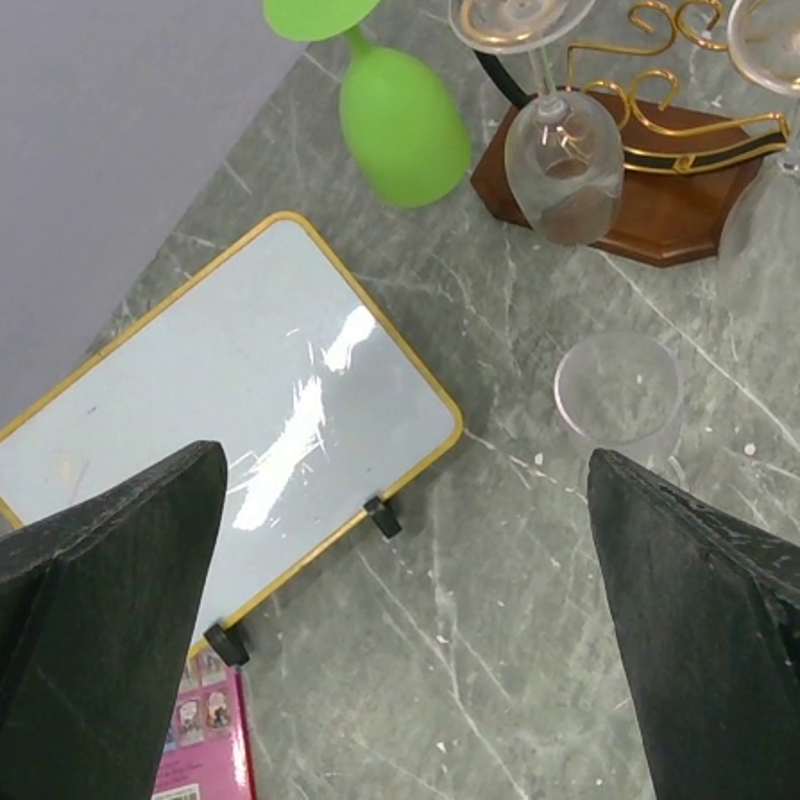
Sideways distance, fingertips to the white board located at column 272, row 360? Report lengths in centimetres.
10.4 cm to the left

Depth estimate for the white board, please. Report lengths in centimetres.
about 50.3 cm

